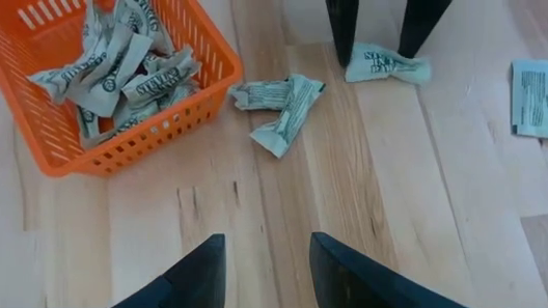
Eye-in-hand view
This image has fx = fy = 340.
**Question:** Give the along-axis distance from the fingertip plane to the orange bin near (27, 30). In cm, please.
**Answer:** 16.2

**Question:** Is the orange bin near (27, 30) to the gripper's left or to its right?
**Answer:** left

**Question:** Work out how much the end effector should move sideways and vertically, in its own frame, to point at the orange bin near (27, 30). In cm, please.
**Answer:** 16.1 left, 8.1 up

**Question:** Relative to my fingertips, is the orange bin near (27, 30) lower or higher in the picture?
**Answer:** higher

